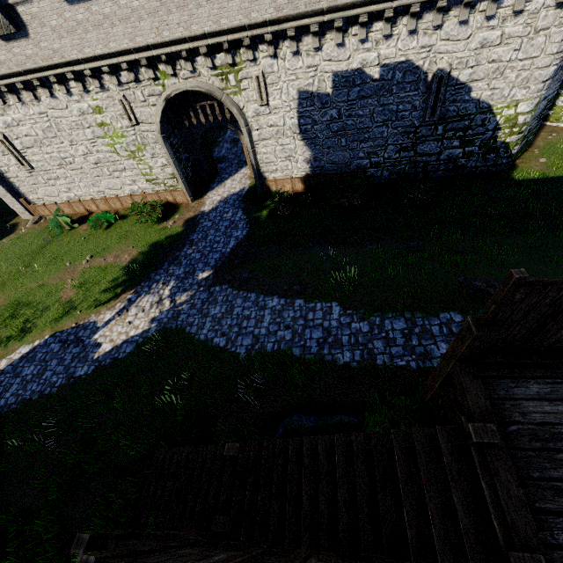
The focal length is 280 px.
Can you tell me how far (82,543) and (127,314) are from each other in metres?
11.8

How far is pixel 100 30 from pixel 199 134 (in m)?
6.60

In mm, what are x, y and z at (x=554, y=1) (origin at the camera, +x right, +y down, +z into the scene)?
(10711, -10987, 11039)

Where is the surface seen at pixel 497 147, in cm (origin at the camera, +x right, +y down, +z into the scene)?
(1181, -733, 1539)

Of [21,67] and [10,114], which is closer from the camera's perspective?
[21,67]

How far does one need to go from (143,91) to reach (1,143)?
10449mm

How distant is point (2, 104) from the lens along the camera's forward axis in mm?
15305

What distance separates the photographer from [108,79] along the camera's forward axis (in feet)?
46.5

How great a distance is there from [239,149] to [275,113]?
8959mm

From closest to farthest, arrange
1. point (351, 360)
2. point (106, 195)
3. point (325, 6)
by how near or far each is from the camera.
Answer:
point (351, 360) → point (325, 6) → point (106, 195)

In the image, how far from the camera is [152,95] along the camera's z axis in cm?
1460

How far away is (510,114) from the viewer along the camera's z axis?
14.1m

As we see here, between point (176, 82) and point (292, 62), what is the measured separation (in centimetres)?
585

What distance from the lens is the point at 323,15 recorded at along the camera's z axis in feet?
38.0

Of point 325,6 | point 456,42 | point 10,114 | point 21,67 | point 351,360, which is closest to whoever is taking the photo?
point 351,360

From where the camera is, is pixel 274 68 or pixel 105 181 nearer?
pixel 274 68

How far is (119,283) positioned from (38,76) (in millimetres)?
10850

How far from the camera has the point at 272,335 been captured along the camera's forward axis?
10.9m

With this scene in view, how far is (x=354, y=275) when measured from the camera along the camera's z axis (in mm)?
11352

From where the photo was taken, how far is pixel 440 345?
27.8ft

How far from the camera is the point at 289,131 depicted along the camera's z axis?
50.9ft

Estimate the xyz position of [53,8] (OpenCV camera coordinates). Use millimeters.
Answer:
(-9617, -11507, 11859)

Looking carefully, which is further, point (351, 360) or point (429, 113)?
point (429, 113)
